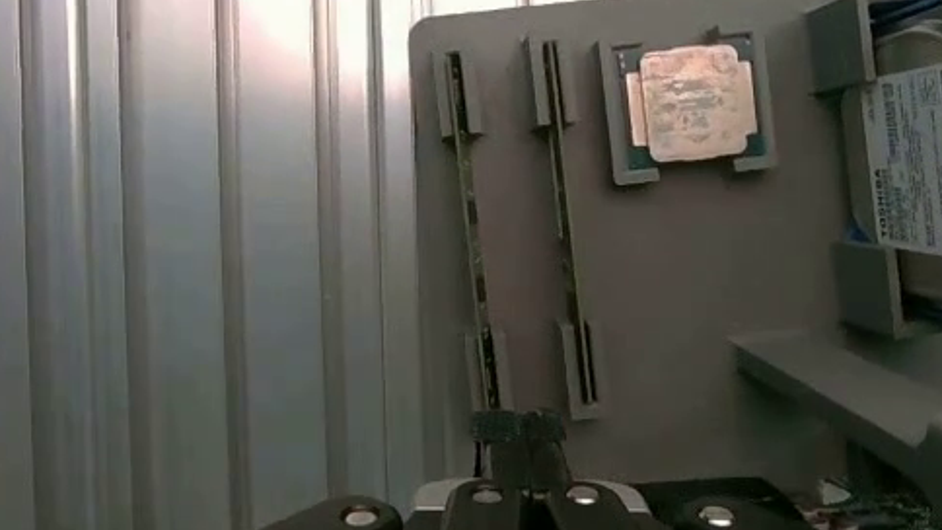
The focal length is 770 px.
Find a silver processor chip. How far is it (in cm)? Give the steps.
Pixel: (695, 84)
Edge pixels: (694, 48), (703, 158)
Span in the image = sqrt((703 - 694)^2 + (158 - 48)^2) = 110 px
True span ≈ 4.3 cm
Depth = focal length * true span / span in the image = 770 * 4.3 / 110 = 30.1 cm
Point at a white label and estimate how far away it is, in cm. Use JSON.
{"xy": [937, 121], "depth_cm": 24.5}
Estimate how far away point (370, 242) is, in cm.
31.3
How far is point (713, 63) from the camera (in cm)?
29.7
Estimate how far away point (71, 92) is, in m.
0.31
